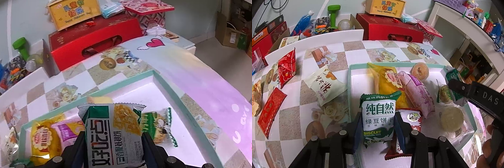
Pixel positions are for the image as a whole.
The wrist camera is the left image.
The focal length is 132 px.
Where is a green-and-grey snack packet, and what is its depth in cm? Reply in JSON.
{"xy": [112, 139], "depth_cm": 10.5}
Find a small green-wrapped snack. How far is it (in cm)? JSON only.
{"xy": [157, 126], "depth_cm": 17.0}
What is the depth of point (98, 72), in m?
0.307
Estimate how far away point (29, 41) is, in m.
0.499
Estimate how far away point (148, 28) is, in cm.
50.6
